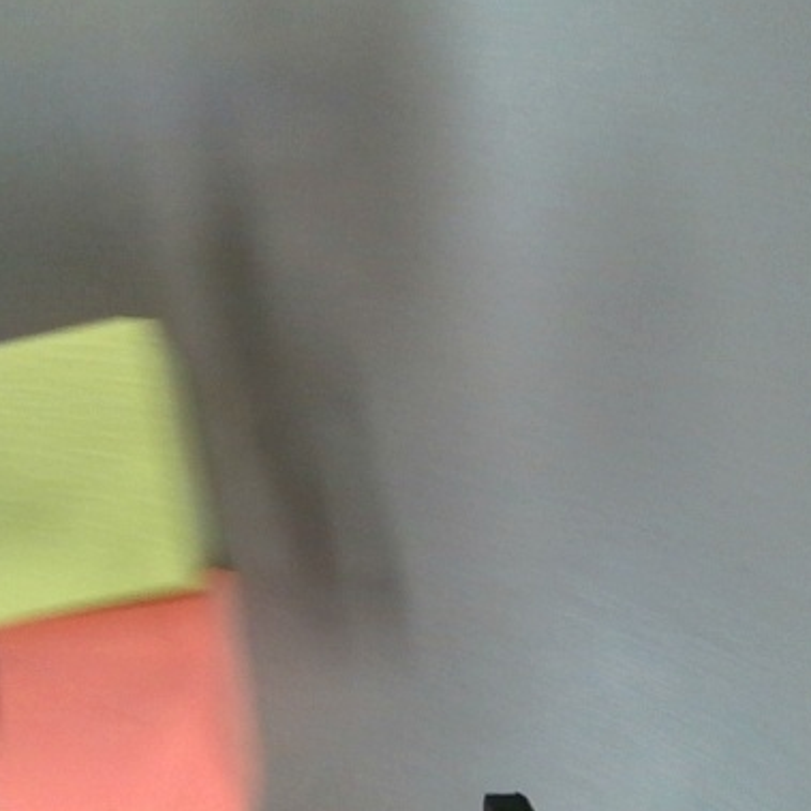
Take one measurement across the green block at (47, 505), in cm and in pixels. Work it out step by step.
Real size ~ 5.8 cm
Edge pixels: (14, 341), (69, 611)
Apparent size = sqrt((69 - 14)**2 + (611 - 341)**2) = 276 px
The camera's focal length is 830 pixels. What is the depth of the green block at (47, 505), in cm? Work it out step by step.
Distance = focal length * real size / apparent size = 830 * 5.8 / 276 = 17.4 cm
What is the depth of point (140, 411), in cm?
17.4
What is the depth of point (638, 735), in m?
0.234
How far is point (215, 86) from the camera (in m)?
0.236
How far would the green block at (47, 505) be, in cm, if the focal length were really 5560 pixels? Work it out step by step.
Distance = focal length * real size / apparent size = 5560 * 5.8 / 276 = 116.8 cm
